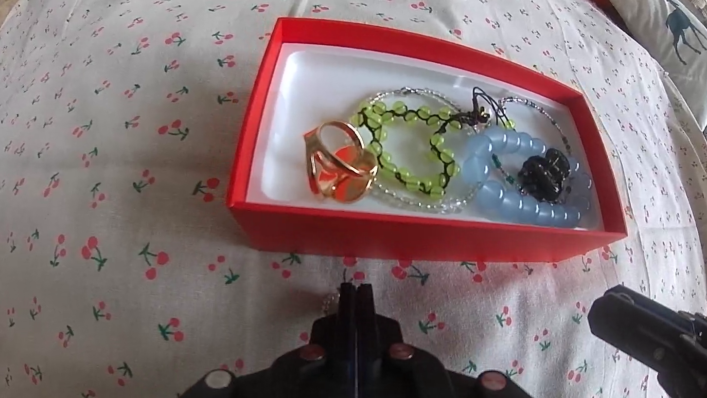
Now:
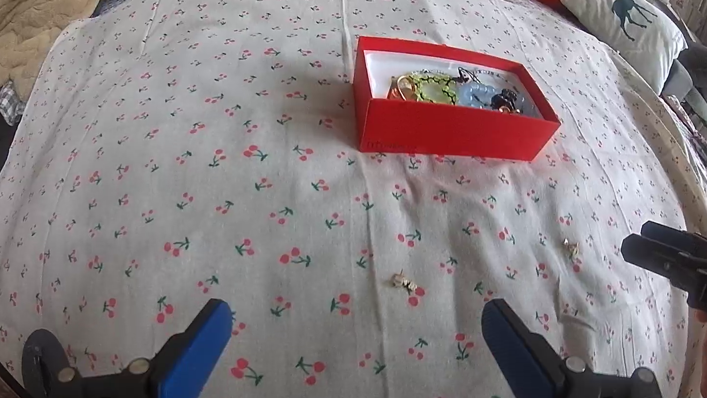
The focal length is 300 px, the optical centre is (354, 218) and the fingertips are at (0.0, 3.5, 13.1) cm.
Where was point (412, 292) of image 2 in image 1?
out of view
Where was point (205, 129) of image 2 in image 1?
[57, 191]
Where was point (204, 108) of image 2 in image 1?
[67, 148]
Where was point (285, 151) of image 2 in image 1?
[129, 255]
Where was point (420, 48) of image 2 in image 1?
[404, 44]
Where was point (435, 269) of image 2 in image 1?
out of view
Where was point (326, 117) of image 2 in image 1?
[210, 176]
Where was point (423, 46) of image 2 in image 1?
[410, 41]
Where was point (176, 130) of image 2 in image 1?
[34, 186]
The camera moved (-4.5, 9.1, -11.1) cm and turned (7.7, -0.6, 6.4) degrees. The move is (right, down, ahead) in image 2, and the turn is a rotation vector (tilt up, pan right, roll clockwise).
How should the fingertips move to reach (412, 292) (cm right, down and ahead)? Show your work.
Same point in image 1: out of view, so can't triangulate
Depth ~ 17.8 cm
Right of the camera ~ 3.6 cm
Down from the camera ~ 4.5 cm
From the fingertips = (right, down, depth) - fingertips = (3.6, 4.5, 17.8) - (0.0, 3.5, 13.1) = (3.6, 1.0, 4.7) cm
Between the fingers? no
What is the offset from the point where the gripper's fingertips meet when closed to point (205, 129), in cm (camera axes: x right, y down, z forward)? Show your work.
Same point in image 1: (57, 191)
Lens distortion: too large to triangulate
Depth ~ 21.9 cm
Right of the camera ~ -12.3 cm
Down from the camera ~ -7.4 cm
From the fingertips = (right, down, depth) - fingertips = (-12.3, -7.4, 21.9) - (0.0, 3.5, 13.1) = (-12.3, -10.9, 8.8) cm
Between the fingers? no
